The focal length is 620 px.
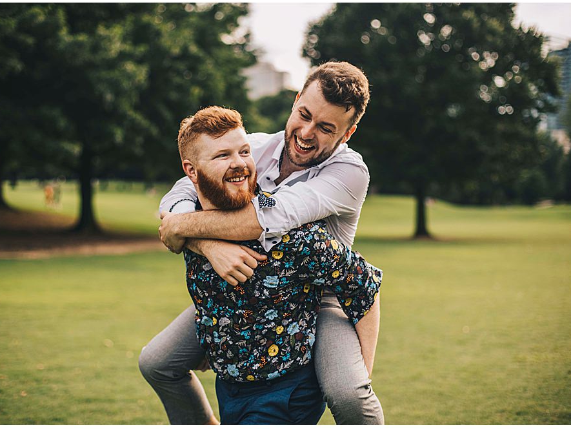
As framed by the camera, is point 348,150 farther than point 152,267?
No

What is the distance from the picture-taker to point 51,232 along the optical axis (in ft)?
70.8

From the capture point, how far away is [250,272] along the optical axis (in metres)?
2.31

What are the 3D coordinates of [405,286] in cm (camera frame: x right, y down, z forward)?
(234, 140, 1208)

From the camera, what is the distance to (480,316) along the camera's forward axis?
9254 mm

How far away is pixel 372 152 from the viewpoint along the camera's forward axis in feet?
79.9

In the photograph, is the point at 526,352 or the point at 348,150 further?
the point at 526,352

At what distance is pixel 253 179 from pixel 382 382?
13.0 ft

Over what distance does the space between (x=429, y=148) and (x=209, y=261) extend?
22138 millimetres

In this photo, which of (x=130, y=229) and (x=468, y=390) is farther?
(x=130, y=229)

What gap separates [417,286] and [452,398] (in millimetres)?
6844

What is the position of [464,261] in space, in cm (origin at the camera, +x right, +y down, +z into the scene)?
(482, 128, 1670)

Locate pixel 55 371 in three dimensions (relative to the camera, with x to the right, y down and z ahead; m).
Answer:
(-2.25, 1.53, 5.98)

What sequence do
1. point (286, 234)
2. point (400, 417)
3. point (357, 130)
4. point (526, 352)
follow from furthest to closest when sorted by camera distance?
point (357, 130) > point (526, 352) > point (400, 417) > point (286, 234)

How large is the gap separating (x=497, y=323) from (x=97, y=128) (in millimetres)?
12210

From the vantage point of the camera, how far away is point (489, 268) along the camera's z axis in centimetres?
1522

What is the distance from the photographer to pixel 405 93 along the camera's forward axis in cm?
2192

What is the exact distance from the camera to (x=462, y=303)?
33.7 ft

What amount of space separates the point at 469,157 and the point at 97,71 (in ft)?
46.1

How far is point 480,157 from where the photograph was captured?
2329 cm

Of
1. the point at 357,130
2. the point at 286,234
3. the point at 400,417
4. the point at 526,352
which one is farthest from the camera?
the point at 357,130

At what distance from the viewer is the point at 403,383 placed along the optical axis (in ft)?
18.9

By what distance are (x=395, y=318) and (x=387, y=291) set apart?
8.60ft
